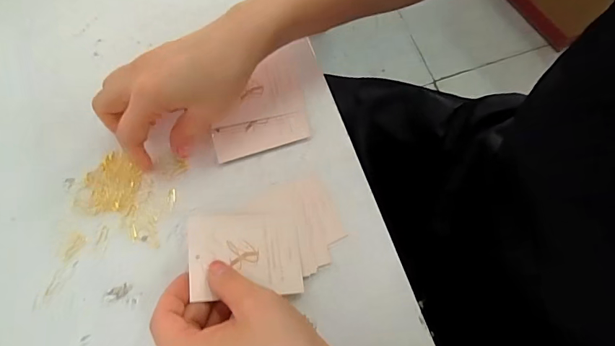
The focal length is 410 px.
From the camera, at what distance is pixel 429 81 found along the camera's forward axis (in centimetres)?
120.9

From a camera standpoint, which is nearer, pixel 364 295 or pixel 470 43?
pixel 364 295

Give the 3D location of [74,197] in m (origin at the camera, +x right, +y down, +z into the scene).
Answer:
(-0.187, 0.020, 0.332)

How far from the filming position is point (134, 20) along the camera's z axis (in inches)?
15.18

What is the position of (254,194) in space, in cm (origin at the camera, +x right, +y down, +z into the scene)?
(-4.2, 1.7, 32.7)

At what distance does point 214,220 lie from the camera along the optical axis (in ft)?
0.994

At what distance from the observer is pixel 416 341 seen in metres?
0.296

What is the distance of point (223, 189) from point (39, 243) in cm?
14.6

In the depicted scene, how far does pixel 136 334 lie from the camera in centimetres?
30.2

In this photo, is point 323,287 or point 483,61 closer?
point 323,287

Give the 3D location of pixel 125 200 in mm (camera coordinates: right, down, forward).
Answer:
(-145, 22, 330)

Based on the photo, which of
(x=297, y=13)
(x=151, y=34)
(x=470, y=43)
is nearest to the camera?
(x=297, y=13)

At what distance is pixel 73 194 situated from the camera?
33.3 centimetres

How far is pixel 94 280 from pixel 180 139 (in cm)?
12.4

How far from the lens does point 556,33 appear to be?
3.781 ft

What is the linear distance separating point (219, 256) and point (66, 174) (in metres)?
0.153

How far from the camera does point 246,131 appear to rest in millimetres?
346

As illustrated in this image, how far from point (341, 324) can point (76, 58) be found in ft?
1.059

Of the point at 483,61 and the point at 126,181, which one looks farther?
the point at 483,61

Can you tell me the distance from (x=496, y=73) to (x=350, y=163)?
3.530ft

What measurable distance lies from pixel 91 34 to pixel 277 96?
0.186m

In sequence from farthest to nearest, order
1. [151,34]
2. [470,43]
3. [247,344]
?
[470,43] → [151,34] → [247,344]

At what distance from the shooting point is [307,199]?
1.070 ft
